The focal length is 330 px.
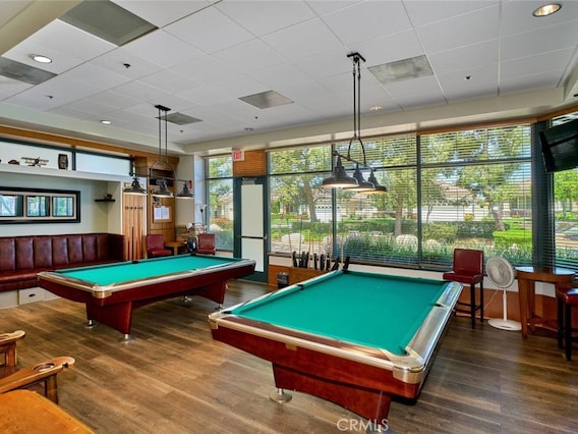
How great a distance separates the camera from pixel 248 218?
7.41 m

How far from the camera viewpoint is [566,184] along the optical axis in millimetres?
4434

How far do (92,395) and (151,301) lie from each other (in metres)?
1.68

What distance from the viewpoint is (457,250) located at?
4919 millimetres

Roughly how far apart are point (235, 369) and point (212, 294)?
7.15 ft

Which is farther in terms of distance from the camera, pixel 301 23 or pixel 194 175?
pixel 194 175

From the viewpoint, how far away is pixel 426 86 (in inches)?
163

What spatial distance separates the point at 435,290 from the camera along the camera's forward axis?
3202 mm

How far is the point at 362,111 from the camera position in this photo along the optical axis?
5151 mm

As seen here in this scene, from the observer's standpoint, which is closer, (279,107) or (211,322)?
(211,322)

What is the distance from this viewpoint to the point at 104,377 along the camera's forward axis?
300 centimetres

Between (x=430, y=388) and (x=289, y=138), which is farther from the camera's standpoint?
(x=289, y=138)

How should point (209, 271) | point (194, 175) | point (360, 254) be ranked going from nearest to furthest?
point (209, 271) → point (360, 254) → point (194, 175)

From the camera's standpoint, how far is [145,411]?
2.52m

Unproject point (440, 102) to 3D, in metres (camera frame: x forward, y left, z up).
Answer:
(4.76, -2.10, 1.60)

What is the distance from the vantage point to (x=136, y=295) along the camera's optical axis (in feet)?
12.2

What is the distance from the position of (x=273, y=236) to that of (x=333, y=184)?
4.13 metres

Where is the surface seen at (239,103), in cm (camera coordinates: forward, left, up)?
(478, 71, 163)

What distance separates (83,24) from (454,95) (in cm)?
425

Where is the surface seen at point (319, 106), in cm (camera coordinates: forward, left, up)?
(496, -44, 163)

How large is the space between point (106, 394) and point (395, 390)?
238 centimetres

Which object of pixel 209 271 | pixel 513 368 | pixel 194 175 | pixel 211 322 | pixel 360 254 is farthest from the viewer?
pixel 194 175

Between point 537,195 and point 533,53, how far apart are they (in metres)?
2.18
